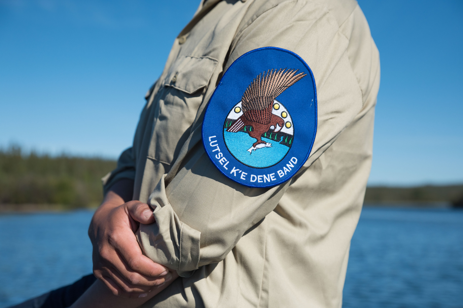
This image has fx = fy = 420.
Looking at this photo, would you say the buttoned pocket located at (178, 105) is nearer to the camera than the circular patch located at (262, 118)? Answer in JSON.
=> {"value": false}
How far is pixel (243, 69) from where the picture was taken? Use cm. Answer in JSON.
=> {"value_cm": 45.5}
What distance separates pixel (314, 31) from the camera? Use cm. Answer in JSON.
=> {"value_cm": 46.9}
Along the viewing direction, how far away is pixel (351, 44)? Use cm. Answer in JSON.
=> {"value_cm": 50.5}
